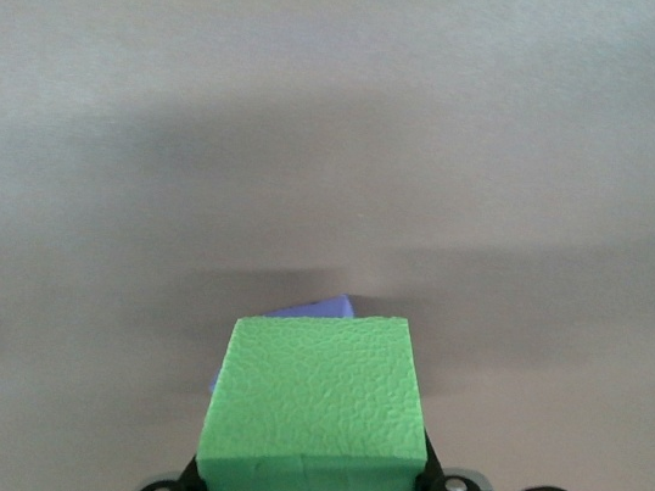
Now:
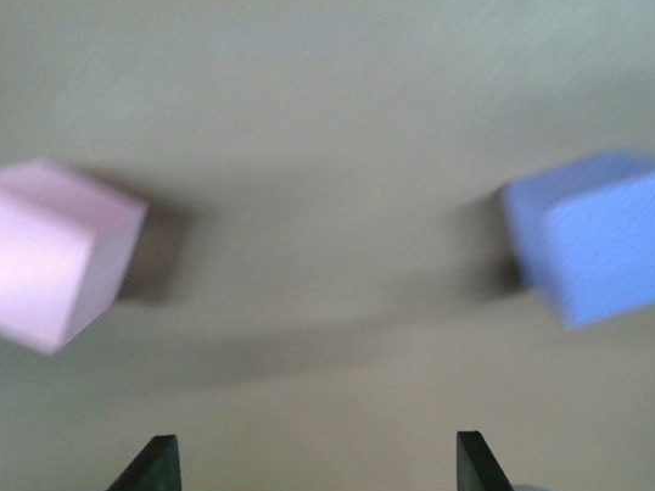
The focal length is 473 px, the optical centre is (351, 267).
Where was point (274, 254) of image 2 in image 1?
[45, 357]
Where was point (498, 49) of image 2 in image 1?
[224, 191]
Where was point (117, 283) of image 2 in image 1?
out of view
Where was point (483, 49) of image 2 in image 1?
[209, 191]
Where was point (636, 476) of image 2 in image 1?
out of view
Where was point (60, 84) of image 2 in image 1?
out of view
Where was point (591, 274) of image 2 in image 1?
hidden
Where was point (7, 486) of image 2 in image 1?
out of view
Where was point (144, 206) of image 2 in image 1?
out of view
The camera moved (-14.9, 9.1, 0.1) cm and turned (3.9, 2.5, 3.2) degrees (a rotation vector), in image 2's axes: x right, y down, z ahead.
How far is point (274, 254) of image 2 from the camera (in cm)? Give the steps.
Same point in image 1: (45, 357)
Lens distortion: small
Without the rotation = (45, 357) rotated by (-3.9, -2.5, -3.2) degrees = (16, 413)
Parallax in x = 16 − 274 = -258 px
Pixels from centre = 16 − 351 = -335 px
Depth = (focal length × move right − pixels from centre × move ahead) ÷ parallax = (473 × (-14.9) − (-335) × 0.1) ÷ (-258) = (-7047.7 − (-33.5)) ÷ (-258) = -7014.2 ÷ (-258) = 27.2 cm
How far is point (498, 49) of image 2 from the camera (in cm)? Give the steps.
Same point in image 1: (224, 191)
Lens distortion: small
Without the rotation = (224, 191) rotated by (-3.9, -2.5, -3.2) degrees = (200, 231)
Parallax in x = 200 − 498 = -298 px
Pixels from centre = 200 − 351 = -151 px
Depth = (focal length × move right − pixels from centre × move ahead) ÷ parallax = (473 × (-14.9) − (-151) × 0.1) ÷ (-298) = (-7047.7 − (-15.1)) ÷ (-298) = -7032.6 ÷ (-298) = 23.6 cm
